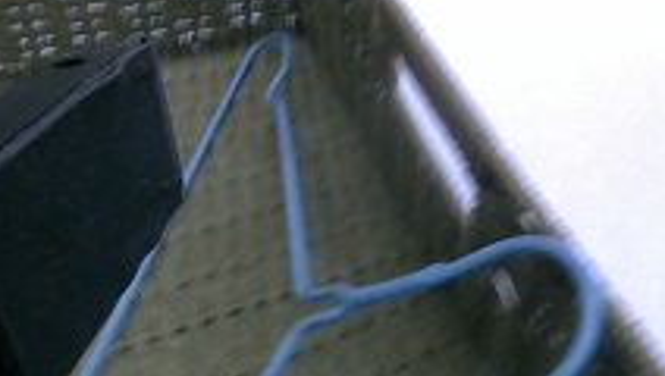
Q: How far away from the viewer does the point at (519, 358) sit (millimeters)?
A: 244 millimeters
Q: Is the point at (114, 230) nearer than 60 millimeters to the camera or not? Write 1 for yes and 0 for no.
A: 0
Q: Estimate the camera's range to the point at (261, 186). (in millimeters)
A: 350 millimeters
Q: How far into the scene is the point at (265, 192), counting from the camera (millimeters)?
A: 348 millimeters
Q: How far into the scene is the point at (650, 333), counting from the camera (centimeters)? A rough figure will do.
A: 30 centimeters
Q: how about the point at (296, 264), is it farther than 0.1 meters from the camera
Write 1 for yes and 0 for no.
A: 1
